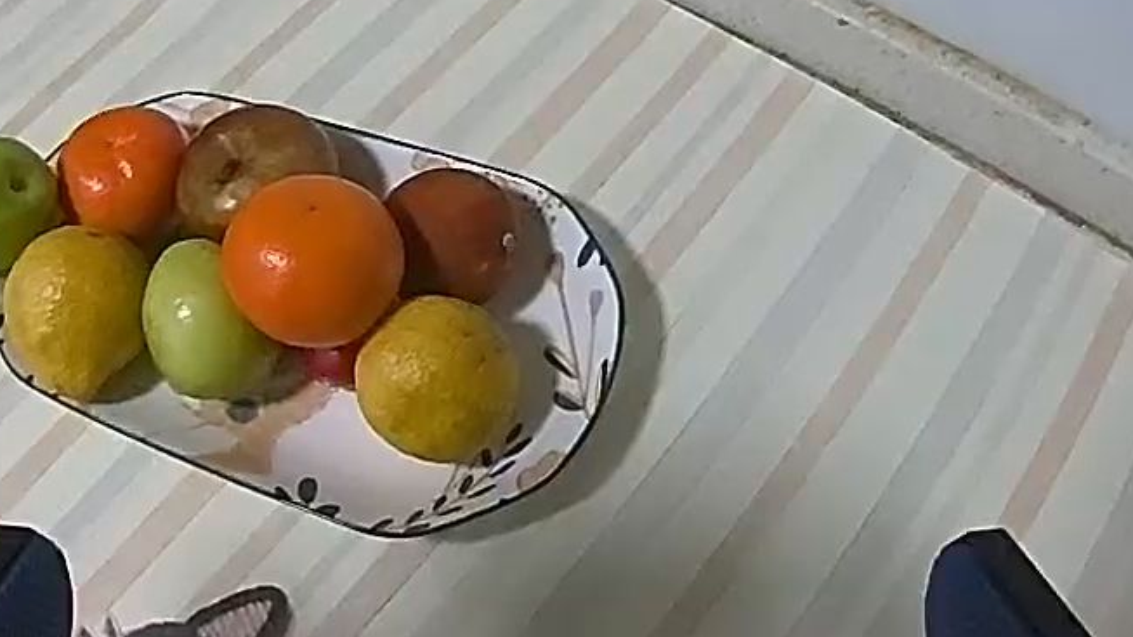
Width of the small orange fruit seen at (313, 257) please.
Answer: Edge to edge, the small orange fruit seen at (313, 257) spans 6.3 cm.
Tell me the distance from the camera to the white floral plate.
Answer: The estimated depth of the white floral plate from the camera is 40.1 cm.
